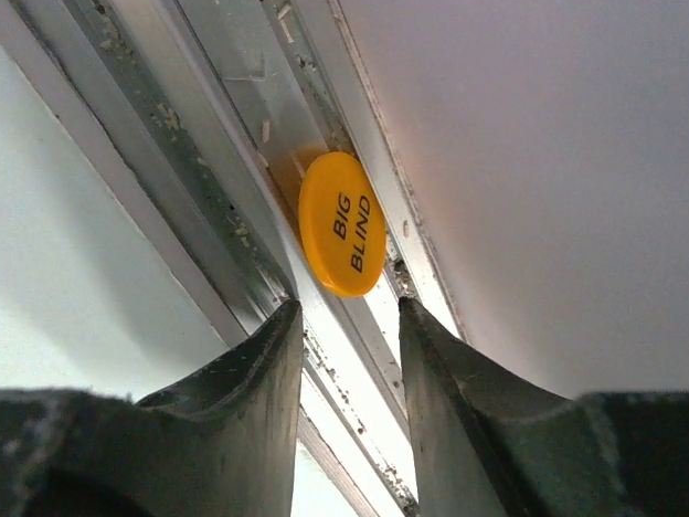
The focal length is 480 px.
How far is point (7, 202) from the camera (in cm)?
9.8
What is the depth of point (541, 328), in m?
0.20
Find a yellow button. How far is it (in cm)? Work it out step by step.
Position in the image: (340, 210)
Edges: (336, 153), (347, 296)
Apparent size = √((347 - 336)² + (296 - 153)²) = 143 px
Actual size ≈ 4.7 cm
Distance from the camera = focal length × actual size / apparent size = 480 × 4.7 / 143 = 15.8 cm
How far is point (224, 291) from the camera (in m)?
0.14
